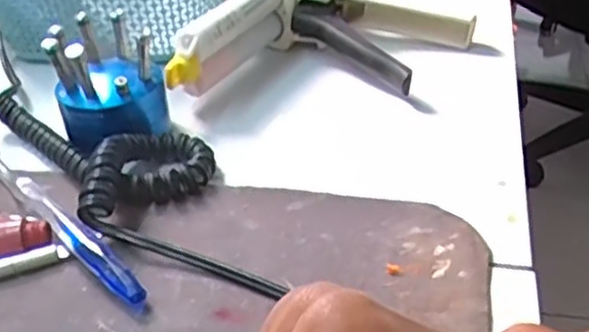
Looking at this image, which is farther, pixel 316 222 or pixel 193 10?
pixel 193 10

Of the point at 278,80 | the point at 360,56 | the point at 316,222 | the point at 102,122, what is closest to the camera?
the point at 316,222

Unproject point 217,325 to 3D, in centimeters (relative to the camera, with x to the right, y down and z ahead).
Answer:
(-3.1, 6.4, 28.8)

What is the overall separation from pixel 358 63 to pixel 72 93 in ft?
0.571

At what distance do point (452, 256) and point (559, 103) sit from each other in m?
1.460

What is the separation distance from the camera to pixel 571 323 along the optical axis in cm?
123.8

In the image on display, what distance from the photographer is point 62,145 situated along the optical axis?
386 millimetres

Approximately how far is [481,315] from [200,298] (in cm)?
11.6

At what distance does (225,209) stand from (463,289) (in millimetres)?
122

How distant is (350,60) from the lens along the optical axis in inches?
17.84

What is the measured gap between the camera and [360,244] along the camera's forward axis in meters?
0.324

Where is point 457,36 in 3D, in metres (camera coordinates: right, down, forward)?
(0.110, -0.087, 0.474)

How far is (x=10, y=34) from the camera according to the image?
49.3 centimetres

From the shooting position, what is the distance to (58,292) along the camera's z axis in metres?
0.310

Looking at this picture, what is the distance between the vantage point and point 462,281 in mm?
300

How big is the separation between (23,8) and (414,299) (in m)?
0.337

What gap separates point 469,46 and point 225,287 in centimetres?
26.2

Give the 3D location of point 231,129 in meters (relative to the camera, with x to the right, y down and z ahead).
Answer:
(-0.037, -0.021, 0.414)

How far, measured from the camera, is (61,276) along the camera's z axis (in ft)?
1.047

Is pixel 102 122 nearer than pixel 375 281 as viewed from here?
No

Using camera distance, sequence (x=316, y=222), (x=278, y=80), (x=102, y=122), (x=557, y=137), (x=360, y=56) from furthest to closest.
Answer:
(x=557, y=137), (x=278, y=80), (x=360, y=56), (x=102, y=122), (x=316, y=222)

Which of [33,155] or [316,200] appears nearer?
[316,200]

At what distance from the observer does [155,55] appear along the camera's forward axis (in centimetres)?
48.1
